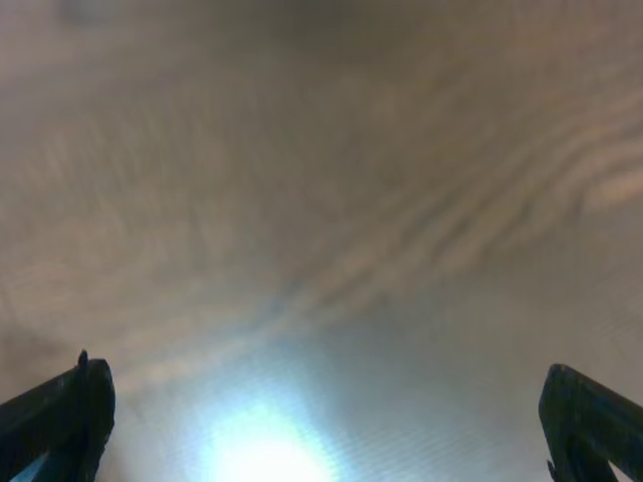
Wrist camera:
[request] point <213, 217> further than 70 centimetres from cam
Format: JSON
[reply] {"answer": false}
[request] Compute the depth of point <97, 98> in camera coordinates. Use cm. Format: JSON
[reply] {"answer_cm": 29.1}
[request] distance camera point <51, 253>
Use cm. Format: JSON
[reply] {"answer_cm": 29.5}
